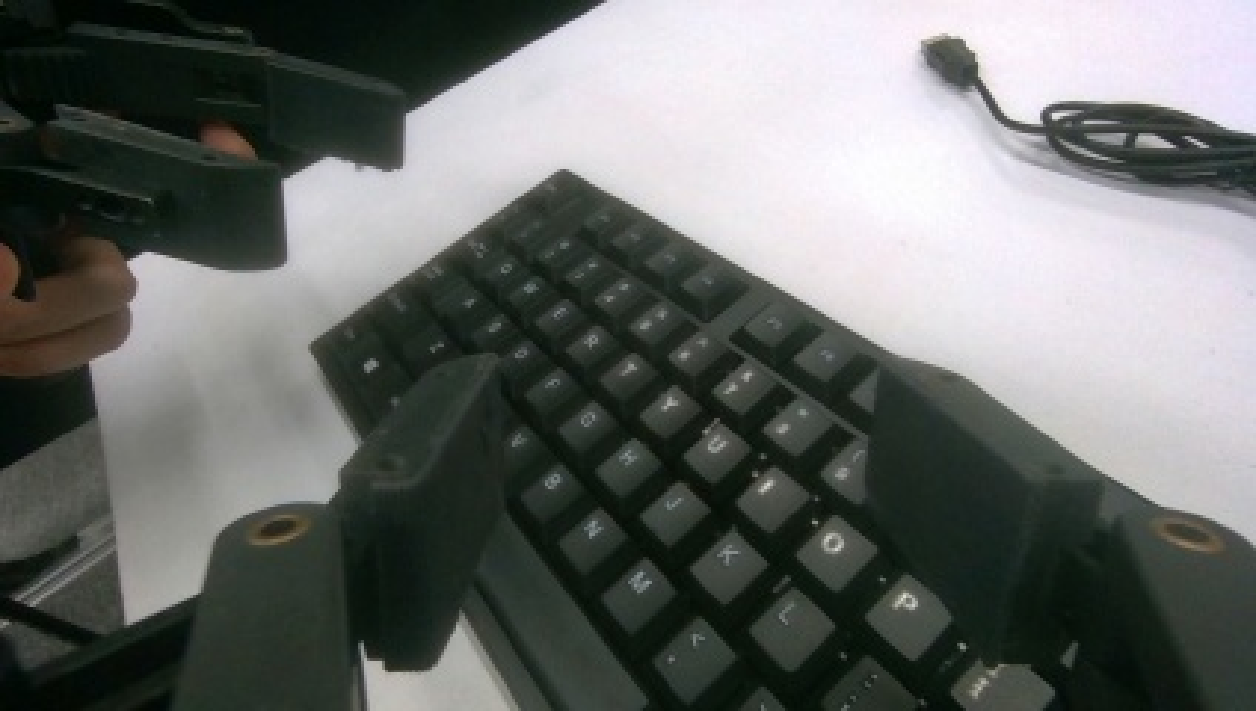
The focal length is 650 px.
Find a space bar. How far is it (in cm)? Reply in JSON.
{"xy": [582, 676], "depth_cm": 13.9}
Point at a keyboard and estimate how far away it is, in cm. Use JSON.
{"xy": [694, 582], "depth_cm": 14.5}
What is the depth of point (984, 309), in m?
0.200
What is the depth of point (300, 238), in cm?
33.0
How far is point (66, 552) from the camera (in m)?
1.087
